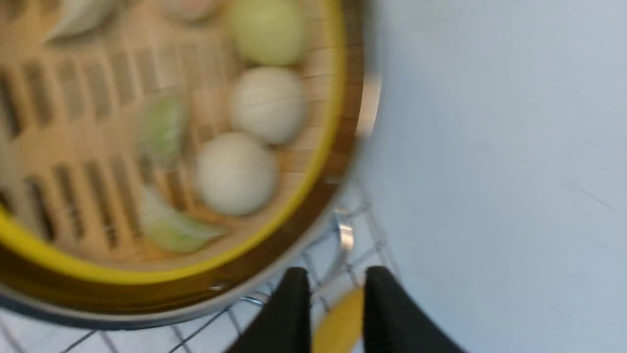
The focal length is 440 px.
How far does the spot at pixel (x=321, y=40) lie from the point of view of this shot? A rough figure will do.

Approximately 0.28 m.

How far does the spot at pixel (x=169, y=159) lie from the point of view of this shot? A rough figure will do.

Approximately 0.26 m.

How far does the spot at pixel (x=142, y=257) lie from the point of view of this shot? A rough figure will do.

Approximately 0.25 m.

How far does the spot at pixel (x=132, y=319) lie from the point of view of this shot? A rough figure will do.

Approximately 0.23 m.

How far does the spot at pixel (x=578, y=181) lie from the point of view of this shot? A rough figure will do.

Approximately 0.27 m.

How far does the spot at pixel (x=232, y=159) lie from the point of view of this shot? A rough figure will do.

Approximately 0.26 m.

